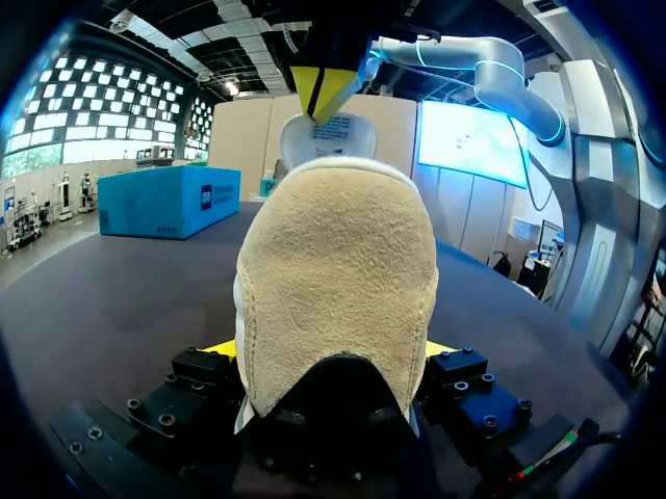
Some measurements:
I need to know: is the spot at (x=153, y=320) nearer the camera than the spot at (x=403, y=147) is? Yep.
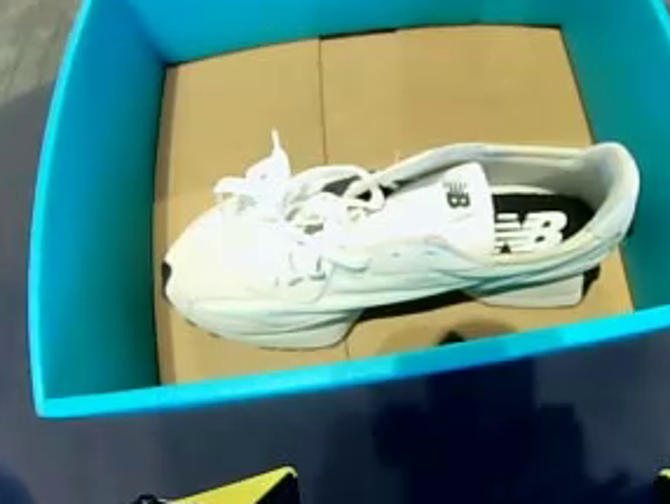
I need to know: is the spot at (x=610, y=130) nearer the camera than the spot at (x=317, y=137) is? Yep.
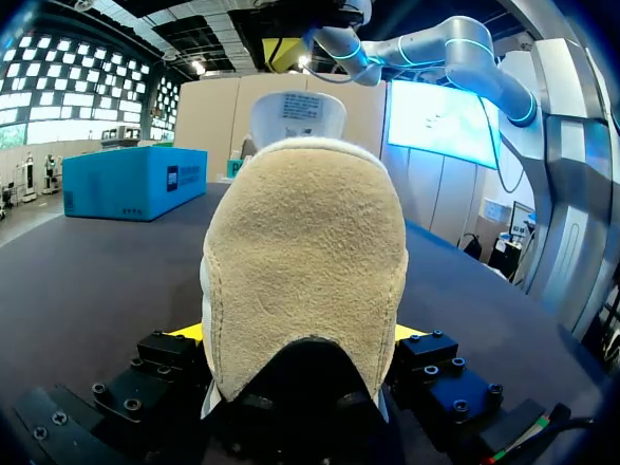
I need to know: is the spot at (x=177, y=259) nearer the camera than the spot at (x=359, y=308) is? Nope.
